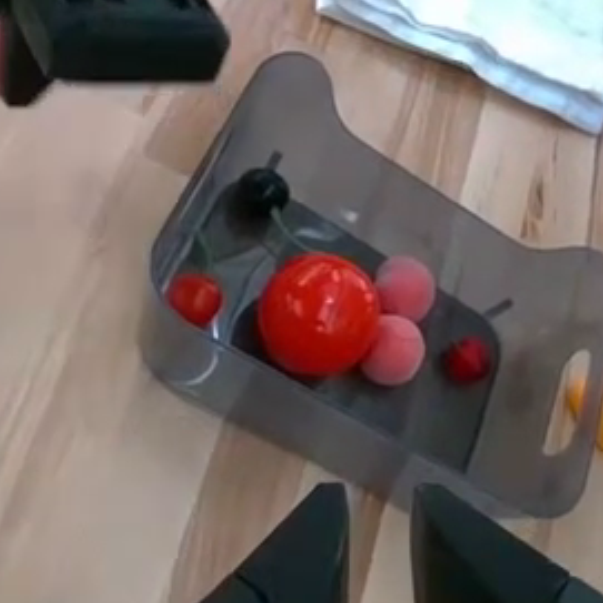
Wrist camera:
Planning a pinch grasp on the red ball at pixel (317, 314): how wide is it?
My estimate is 0.054 metres.

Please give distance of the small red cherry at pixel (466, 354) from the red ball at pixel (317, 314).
Approximately 0.098 metres.

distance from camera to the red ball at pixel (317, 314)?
Roughly 0.315 metres.

